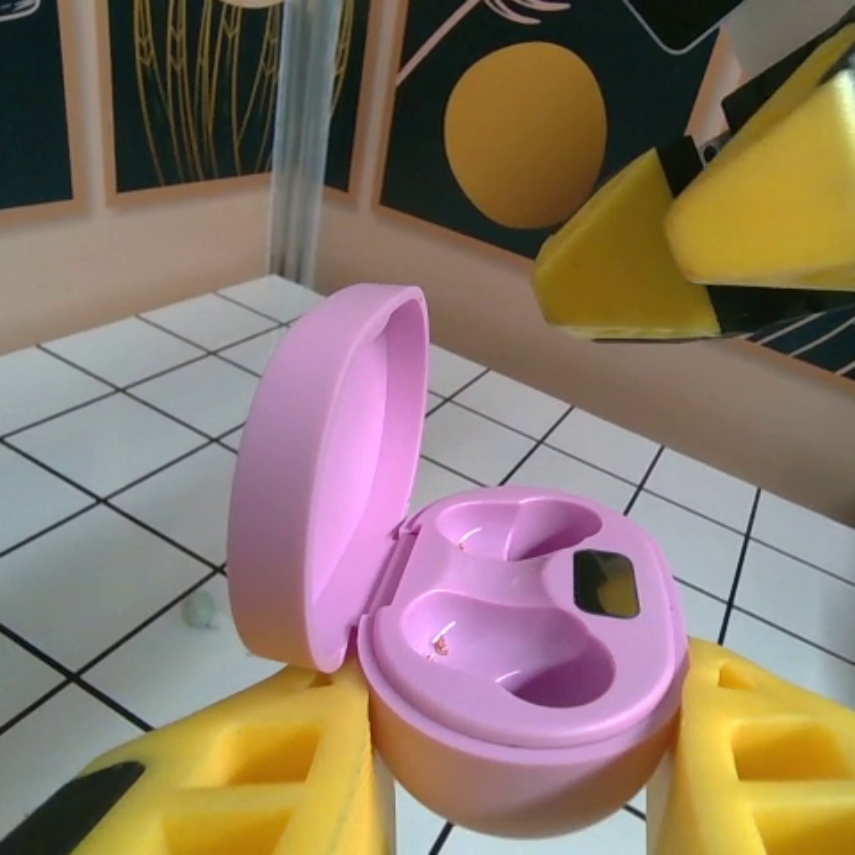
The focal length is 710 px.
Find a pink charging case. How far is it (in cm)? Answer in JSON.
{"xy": [512, 622], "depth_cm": 8.8}
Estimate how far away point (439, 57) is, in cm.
71.8
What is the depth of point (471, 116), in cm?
72.9
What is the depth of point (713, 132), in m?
0.65
